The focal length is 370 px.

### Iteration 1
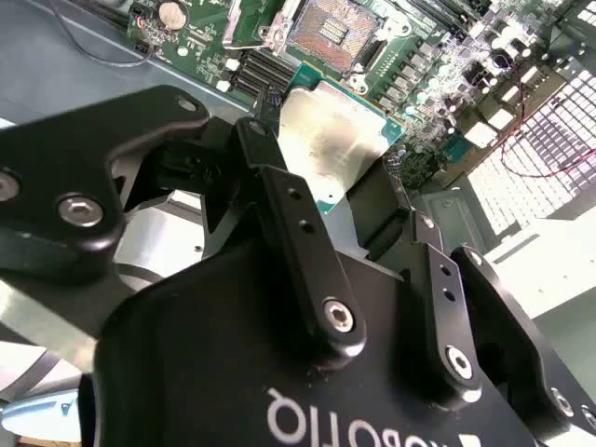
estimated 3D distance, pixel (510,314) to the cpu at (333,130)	0.092 m

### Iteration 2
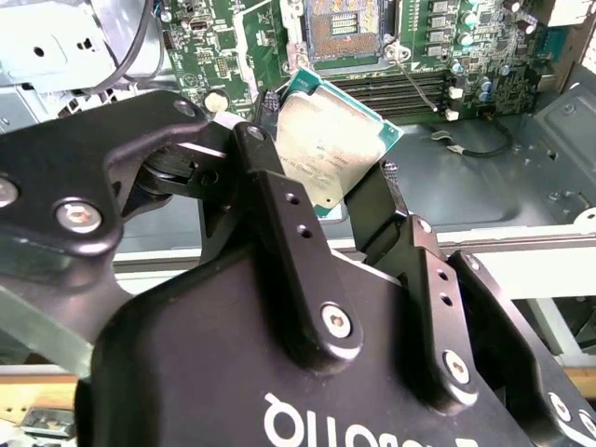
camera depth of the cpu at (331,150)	0.148 m
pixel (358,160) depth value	0.151 m
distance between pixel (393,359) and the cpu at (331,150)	0.092 m
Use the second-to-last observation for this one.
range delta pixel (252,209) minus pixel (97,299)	0.031 m

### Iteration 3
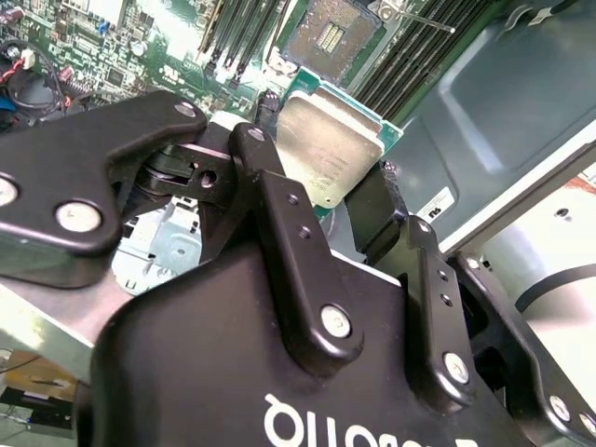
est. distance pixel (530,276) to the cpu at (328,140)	0.310 m

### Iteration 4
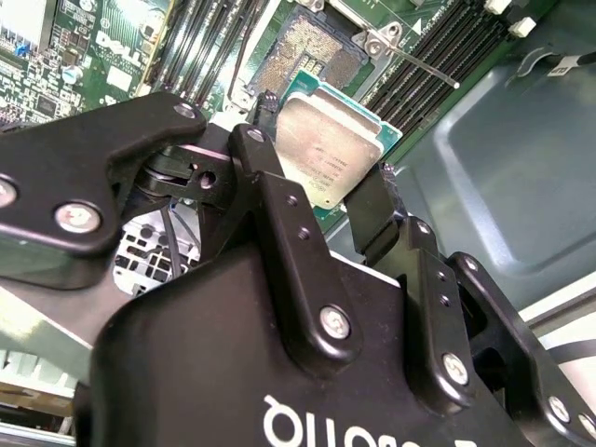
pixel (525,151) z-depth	0.179 m

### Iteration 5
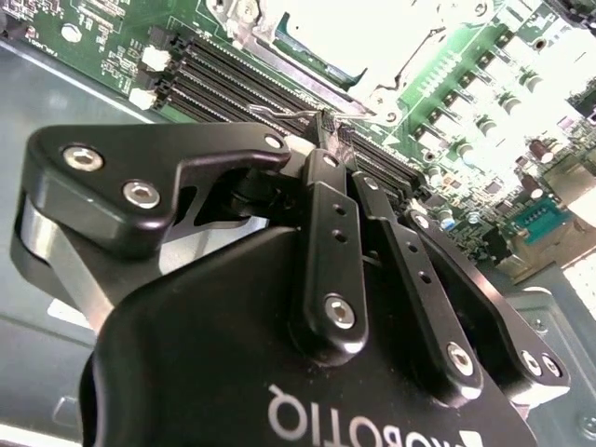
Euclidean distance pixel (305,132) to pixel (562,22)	0.116 m
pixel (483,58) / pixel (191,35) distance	0.129 m
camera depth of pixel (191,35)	0.160 m
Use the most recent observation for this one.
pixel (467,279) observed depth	0.113 m
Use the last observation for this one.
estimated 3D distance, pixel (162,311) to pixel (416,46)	0.150 m
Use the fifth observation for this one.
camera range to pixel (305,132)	0.165 m
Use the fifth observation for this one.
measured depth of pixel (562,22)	0.152 m
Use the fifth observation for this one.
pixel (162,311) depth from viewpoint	0.062 m
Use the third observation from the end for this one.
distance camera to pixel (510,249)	0.377 m
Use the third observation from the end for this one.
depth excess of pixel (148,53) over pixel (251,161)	0.180 m
